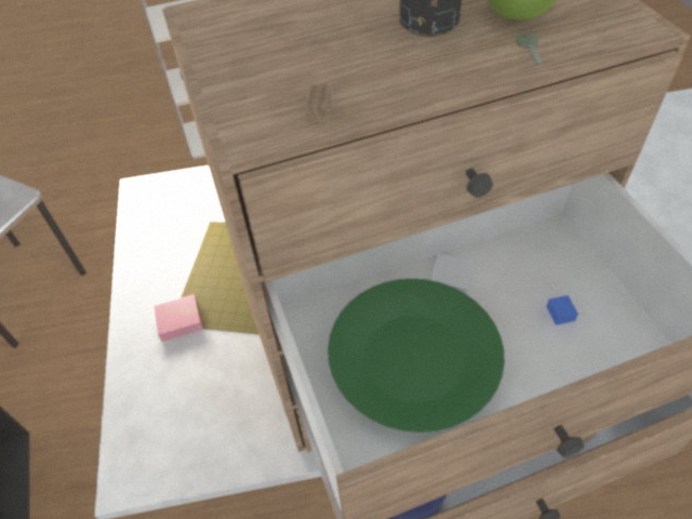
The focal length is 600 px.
What's the camera depth reading for the tile near [452, 271]? I need it in inches.
33.2 inches
What's the camera depth reading for the plate near [415, 355]? I need it in inches.
30.2 inches
What's the camera depth reading for the spot at [170, 276]? I need it in inches.
51.2 inches
What's the camera depth reading for the key near [530, 44]? I need it in inches.
24.6 inches
